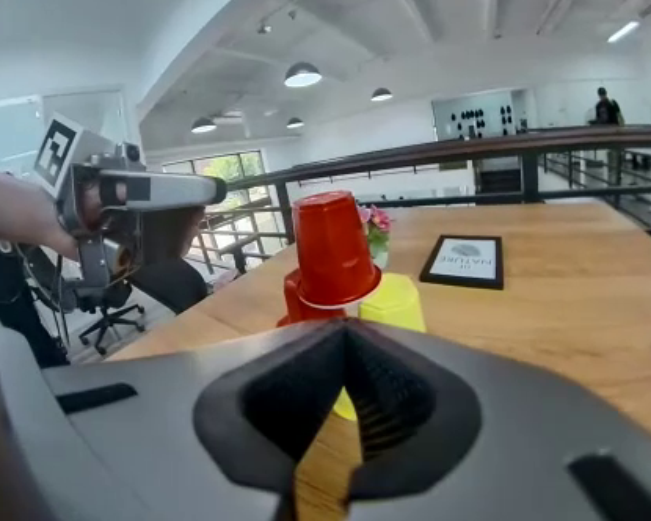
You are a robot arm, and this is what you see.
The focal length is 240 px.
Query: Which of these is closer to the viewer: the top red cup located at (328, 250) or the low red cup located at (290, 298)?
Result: top red cup
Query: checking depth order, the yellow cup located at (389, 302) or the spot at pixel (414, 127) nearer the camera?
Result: yellow cup located at (389, 302)
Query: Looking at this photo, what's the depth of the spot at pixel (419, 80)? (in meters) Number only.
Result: 4.20
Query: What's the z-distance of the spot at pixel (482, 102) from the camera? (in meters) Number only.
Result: 4.19
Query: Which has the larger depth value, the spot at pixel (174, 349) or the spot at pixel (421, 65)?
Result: spot at pixel (421, 65)
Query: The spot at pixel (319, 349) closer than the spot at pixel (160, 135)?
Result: yes
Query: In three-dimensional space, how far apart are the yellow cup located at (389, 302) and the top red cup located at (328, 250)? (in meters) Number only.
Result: 0.06
